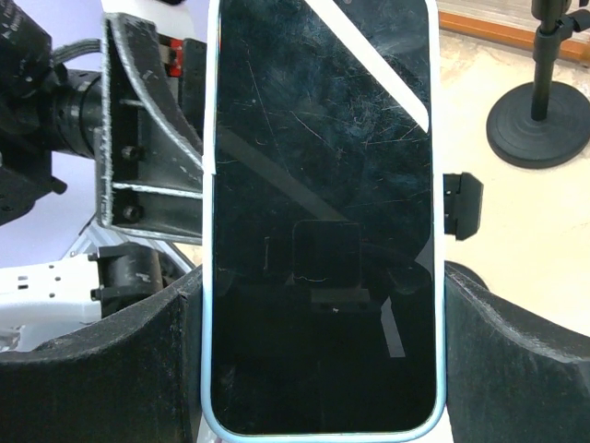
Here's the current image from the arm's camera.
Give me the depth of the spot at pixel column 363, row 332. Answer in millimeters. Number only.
116
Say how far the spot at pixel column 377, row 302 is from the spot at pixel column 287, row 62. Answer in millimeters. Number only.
79
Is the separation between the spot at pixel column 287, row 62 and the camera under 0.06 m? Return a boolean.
false
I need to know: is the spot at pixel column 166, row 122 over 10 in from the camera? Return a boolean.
false
